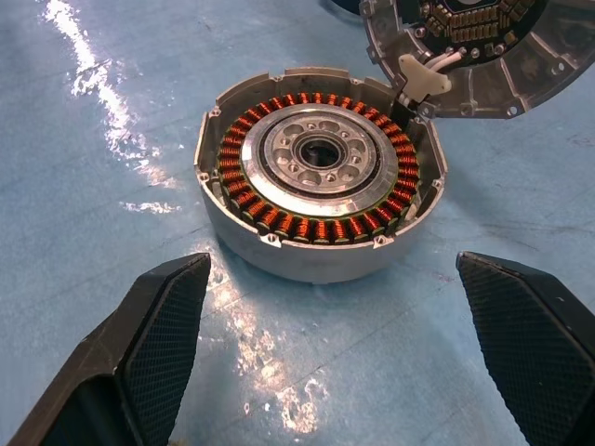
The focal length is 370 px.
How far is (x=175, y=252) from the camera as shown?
153mm

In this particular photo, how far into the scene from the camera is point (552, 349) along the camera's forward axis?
0.066 meters

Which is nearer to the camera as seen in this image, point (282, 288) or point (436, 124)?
point (282, 288)

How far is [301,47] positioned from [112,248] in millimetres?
167

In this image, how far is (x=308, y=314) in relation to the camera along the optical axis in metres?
0.139

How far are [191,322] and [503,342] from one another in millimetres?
72

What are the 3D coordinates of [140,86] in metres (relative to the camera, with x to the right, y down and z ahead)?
(-0.088, -0.079, 0.211)

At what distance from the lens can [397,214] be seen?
13.3 cm

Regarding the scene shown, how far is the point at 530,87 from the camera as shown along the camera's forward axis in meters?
0.116

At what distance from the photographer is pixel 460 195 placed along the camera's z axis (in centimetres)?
16.9

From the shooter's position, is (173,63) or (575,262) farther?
(173,63)

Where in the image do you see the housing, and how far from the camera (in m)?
[321, 177], 0.137 m

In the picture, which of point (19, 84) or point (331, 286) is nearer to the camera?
point (331, 286)

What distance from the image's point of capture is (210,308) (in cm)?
14.0

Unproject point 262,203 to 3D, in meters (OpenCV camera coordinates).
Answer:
(-0.011, -0.007, 0.133)

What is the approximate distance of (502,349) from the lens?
82 millimetres

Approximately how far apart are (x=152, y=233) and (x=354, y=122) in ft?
0.322

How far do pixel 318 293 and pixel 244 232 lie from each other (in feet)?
0.137

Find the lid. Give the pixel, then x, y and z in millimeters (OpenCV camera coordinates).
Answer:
[483, 47], at (66, -61, 126)
